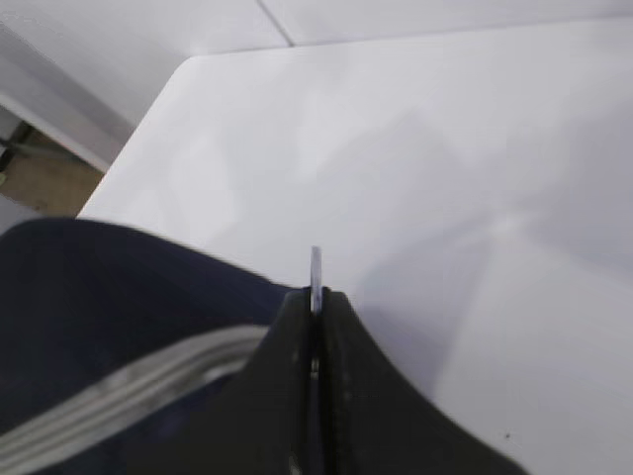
(1) Camera-to-spot at (457, 188) range?
[1] 11 centimeters [2] 19 centimeters [3] 34 centimeters [4] 60 centimeters
Solution: 3
(2) How far is the spot at (512, 136) from the spot at (457, 188)?
[1] 9 centimeters [2] 5 centimeters
Solution: 2
(3) Which is the more distant of the spot at (512, 136) and the spot at (414, 100)?
[1] the spot at (414, 100) [2] the spot at (512, 136)
Solution: 1
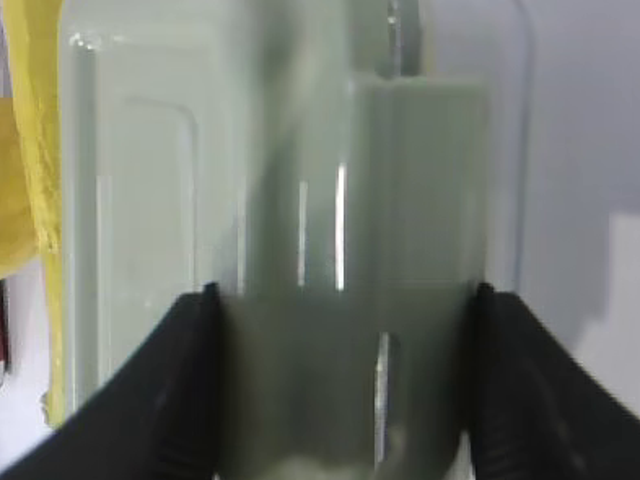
(4) Camera-to-spot at (363, 371) range?
[1] 6 centimeters [2] 11 centimeters [3] 4 centimeters [4] 17 centimeters
Solution: 2
(5) How far is the spot at (609, 327) from the spot at (113, 119)?
[1] 10 centimeters [2] 18 centimeters
Solution: 1
(6) Which is the more distant of the spot at (609, 327) and the spot at (495, 344)?
[1] the spot at (495, 344) [2] the spot at (609, 327)
Solution: 2
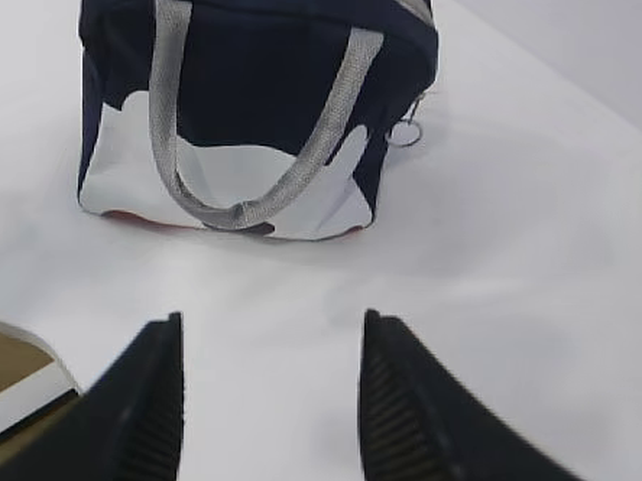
(7) Camera-to-spot at (55, 428) range?
[1] 4 centimeters [2] 1 centimeter [3] 8 centimeters [4] 2 centimeters
Solution: 3
(8) How far is the spot at (595, 90) from the spot at (55, 428)?
[1] 47 centimeters [2] 77 centimeters
Solution: 2
(9) Which is the more distant of the spot at (595, 90) and the spot at (443, 197)?
[1] the spot at (443, 197) [2] the spot at (595, 90)
Solution: 2
